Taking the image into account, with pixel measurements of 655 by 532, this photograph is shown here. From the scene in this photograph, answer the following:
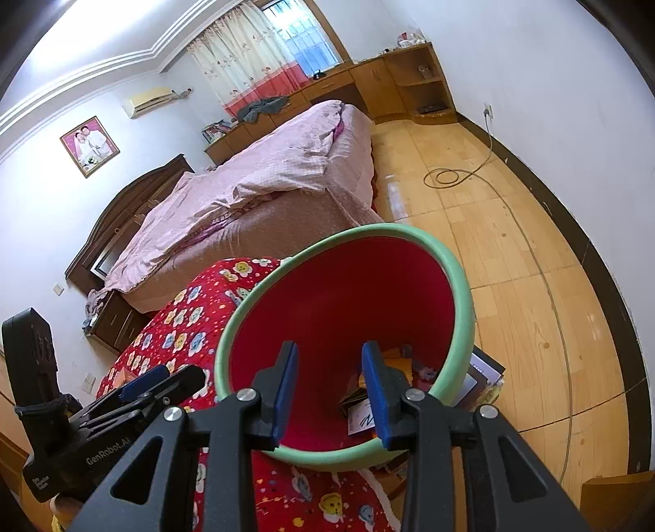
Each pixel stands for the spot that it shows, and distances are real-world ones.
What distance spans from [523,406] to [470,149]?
159.2 centimetres

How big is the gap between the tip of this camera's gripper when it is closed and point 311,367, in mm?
240

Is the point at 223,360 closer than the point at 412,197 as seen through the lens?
Yes

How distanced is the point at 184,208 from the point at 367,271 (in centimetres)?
187.3

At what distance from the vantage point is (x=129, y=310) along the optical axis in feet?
5.093

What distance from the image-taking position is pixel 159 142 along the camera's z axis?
7.476 feet

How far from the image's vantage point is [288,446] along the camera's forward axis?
155 mm

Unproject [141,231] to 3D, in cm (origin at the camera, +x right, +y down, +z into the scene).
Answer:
(-173.2, -48.9, 182.2)

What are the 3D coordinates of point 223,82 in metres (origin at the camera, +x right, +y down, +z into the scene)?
(-1.469, -2.822, 2.434)

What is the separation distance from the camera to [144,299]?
1.452 meters

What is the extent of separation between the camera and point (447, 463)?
0.158 ft

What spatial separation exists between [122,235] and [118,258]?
273 mm

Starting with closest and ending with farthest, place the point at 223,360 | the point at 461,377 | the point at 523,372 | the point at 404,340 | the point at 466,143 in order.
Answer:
the point at 461,377, the point at 223,360, the point at 404,340, the point at 523,372, the point at 466,143

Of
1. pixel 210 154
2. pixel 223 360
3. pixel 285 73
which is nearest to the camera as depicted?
pixel 223 360

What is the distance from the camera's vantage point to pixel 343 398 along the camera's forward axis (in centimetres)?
37.6

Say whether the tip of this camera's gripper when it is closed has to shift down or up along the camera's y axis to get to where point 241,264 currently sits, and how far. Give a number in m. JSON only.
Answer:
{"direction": "up", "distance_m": 0.077}

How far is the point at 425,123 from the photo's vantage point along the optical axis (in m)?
1.903

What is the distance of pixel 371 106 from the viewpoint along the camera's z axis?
2315mm

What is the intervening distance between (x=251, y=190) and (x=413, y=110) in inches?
86.55

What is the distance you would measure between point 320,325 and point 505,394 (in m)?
0.568

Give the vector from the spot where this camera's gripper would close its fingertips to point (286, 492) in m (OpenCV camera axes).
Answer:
(-0.034, 0.128, 0.017)

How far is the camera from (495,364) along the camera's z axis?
1.116 feet

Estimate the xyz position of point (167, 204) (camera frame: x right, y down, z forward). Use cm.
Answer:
(-157.5, -78.6, 200.9)

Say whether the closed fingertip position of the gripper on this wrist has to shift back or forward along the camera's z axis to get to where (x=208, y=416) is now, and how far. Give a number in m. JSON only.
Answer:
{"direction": "back", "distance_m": 0.060}

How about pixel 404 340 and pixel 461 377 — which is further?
pixel 404 340

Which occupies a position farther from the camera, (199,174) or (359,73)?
(199,174)

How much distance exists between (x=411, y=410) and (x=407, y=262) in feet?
0.650
